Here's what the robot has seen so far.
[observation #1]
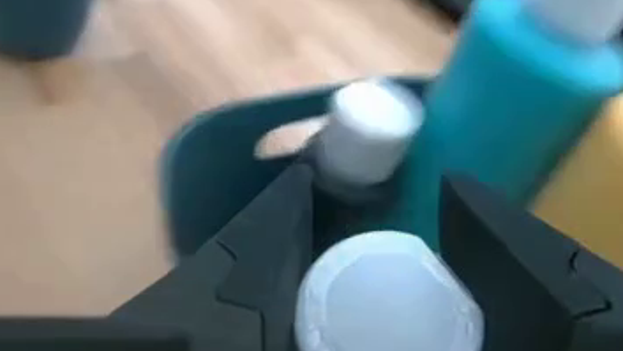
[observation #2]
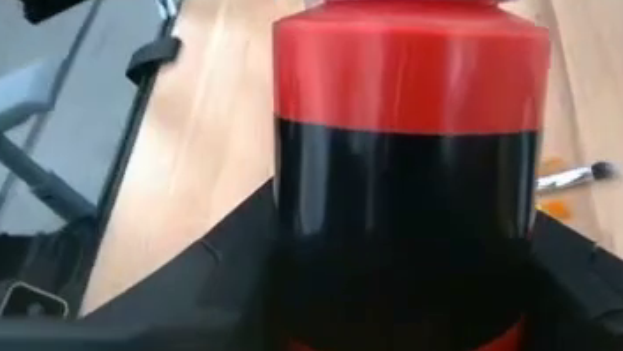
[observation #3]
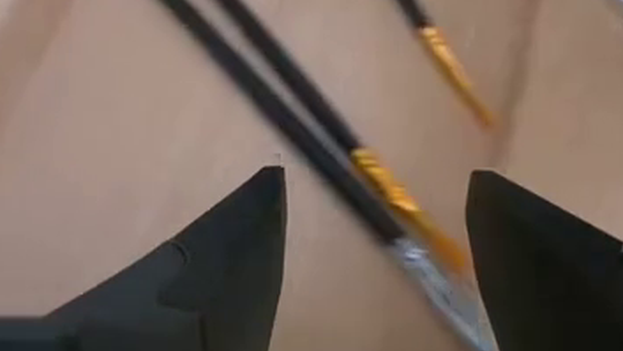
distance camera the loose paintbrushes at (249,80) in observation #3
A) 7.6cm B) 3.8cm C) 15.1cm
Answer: C)
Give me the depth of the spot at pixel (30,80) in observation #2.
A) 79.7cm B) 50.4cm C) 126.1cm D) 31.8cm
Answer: A)
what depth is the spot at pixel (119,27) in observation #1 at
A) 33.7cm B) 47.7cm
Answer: A)
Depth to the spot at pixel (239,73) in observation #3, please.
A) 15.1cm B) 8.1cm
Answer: A)
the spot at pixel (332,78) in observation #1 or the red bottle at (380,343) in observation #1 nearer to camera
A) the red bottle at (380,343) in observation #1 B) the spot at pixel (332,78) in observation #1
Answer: A)
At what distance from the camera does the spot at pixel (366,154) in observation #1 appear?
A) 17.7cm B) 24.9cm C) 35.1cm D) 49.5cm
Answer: A)
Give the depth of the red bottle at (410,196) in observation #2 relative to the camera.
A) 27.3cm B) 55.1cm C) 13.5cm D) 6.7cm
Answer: D)
